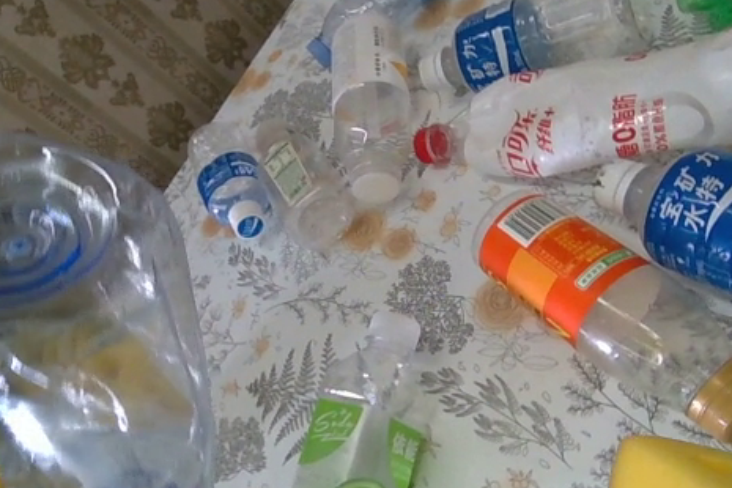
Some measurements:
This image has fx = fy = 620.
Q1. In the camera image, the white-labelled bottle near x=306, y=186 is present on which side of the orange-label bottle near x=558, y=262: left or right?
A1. Left

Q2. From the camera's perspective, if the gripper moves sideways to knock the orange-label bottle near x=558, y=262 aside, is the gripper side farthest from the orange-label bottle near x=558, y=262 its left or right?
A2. Left

